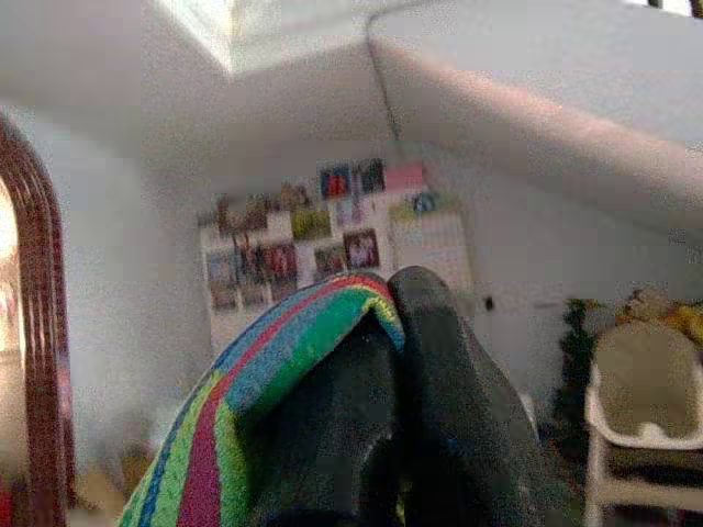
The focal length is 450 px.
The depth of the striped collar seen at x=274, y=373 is 0.061m.
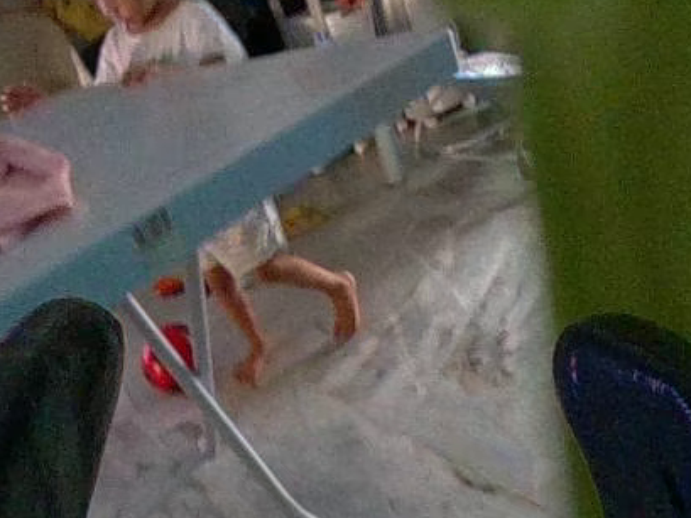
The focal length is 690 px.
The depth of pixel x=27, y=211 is 0.435m.
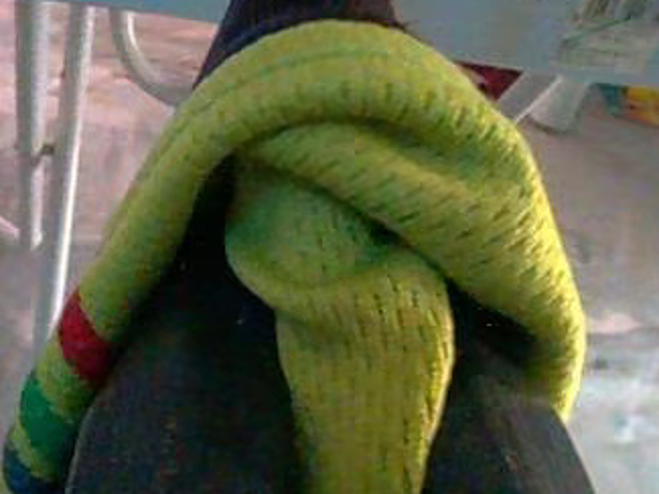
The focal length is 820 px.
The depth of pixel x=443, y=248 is 0.062m.
